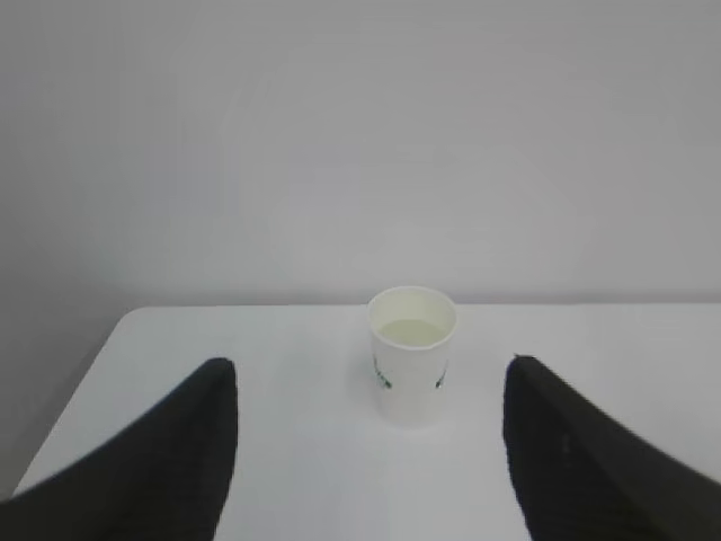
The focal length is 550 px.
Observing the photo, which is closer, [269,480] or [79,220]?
[269,480]

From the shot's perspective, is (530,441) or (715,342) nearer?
(530,441)

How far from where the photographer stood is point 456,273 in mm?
667

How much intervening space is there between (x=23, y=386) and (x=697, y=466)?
828 millimetres

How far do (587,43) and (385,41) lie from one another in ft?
0.599

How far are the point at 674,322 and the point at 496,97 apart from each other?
33.3 centimetres

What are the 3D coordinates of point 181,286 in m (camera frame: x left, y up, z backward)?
(0.221, -0.043, -0.689)

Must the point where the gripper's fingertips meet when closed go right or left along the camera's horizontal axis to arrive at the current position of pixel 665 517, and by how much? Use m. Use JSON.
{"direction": "right", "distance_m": 0.033}

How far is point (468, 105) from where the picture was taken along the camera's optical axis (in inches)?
21.35

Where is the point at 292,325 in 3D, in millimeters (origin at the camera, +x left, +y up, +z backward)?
(80, -85, -645)

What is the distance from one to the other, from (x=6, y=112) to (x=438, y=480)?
0.539 metres

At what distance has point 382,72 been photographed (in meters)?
0.524

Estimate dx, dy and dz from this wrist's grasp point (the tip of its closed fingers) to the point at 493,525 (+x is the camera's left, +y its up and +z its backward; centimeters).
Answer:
(-10.1, -17.9, -31.1)

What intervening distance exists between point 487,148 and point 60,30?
0.417m

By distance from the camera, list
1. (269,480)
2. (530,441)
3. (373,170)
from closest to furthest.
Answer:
(530,441)
(269,480)
(373,170)

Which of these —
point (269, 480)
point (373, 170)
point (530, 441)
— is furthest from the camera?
point (373, 170)

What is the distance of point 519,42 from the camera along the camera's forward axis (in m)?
0.507

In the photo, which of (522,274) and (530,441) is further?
(522,274)

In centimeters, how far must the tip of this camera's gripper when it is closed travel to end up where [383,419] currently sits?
42.2

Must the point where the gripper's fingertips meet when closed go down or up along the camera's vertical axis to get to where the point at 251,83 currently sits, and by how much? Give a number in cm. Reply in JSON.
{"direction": "up", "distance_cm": 19.3}

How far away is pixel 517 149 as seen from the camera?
56.9 cm

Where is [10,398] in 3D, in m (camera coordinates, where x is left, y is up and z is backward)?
(0.504, -0.211, -0.806)

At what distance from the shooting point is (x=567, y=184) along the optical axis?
1.940 ft

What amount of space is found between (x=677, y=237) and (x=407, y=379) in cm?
37.8

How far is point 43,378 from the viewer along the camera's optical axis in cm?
78.3

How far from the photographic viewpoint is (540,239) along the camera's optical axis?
0.636 m

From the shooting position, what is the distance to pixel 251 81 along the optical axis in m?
0.530
